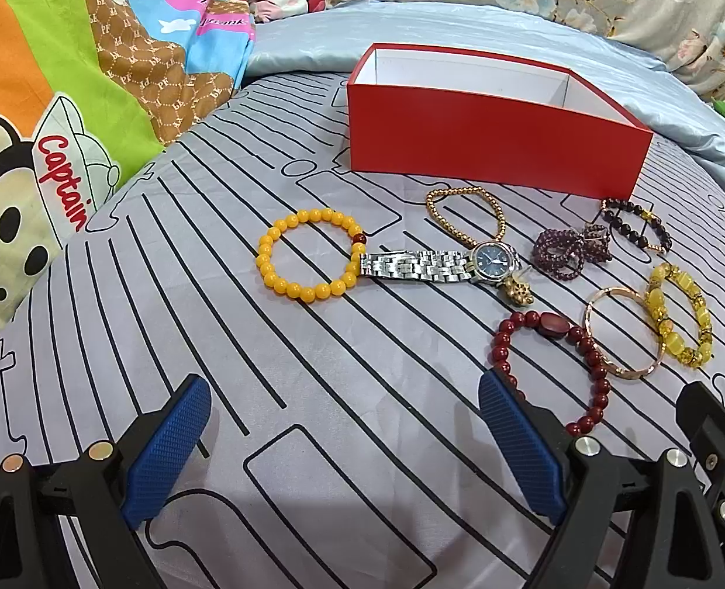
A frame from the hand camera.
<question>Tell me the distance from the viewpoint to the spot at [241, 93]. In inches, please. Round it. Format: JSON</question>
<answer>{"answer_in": 16}</answer>
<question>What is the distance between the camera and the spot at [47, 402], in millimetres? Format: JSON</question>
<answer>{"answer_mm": 122}</answer>
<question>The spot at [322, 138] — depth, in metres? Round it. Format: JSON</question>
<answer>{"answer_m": 0.29}</answer>
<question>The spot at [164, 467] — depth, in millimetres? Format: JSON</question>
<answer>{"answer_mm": 77}</answer>
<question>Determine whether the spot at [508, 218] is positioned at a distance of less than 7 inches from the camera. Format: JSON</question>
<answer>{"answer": false}</answer>
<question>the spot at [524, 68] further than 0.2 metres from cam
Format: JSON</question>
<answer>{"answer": true}</answer>
